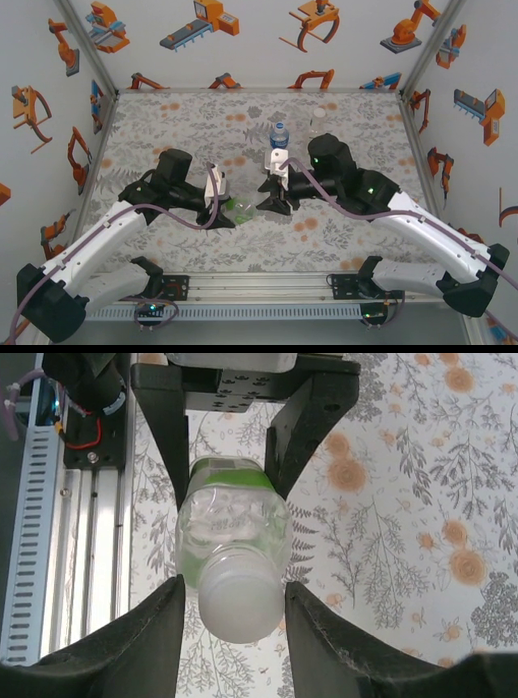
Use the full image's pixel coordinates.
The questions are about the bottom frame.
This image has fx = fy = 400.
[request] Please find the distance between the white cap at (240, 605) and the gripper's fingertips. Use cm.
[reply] ~0.7 cm.
